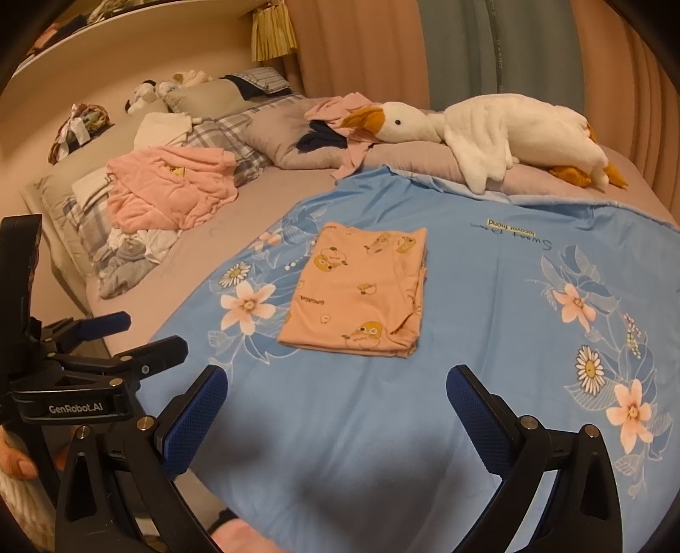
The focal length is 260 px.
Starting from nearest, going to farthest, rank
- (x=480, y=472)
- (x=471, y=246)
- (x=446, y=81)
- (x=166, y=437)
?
(x=166, y=437) → (x=480, y=472) → (x=471, y=246) → (x=446, y=81)

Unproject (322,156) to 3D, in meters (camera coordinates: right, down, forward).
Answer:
(-0.055, -0.431, 0.753)

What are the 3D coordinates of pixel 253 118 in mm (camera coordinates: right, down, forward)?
(-332, -671, 813)

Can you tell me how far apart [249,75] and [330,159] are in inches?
33.81

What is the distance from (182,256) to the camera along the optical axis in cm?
55.7

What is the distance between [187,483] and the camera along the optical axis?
0.202m

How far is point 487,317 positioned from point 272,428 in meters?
0.294

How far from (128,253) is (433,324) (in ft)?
2.292

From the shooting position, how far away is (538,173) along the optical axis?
0.450 meters

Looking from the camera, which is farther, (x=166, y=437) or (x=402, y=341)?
(x=402, y=341)

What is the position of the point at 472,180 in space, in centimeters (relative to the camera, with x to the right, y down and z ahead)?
(30.6, -25.9, 51.0)

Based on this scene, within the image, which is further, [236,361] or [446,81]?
[446,81]

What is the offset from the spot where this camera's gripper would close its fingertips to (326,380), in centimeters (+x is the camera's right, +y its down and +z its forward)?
(-1.6, 6.2, 15.4)

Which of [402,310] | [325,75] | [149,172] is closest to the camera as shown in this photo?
[402,310]

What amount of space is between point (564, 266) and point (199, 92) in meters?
1.468

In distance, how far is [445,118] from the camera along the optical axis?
59.8cm

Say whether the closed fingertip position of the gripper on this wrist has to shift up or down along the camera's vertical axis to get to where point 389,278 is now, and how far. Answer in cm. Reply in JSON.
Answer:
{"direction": "up", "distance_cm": 5.5}

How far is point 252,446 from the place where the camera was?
23.6 centimetres

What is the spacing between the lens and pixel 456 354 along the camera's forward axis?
0.908 ft

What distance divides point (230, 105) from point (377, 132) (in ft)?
2.586

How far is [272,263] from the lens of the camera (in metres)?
0.461

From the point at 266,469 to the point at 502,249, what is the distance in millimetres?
474

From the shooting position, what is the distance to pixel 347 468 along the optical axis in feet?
0.676

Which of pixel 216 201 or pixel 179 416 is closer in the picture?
pixel 179 416

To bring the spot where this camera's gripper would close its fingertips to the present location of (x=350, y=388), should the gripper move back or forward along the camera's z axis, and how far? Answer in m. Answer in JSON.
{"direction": "forward", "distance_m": 0.142}

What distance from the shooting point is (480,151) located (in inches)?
19.75

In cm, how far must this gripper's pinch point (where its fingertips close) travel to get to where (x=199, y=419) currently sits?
7.4
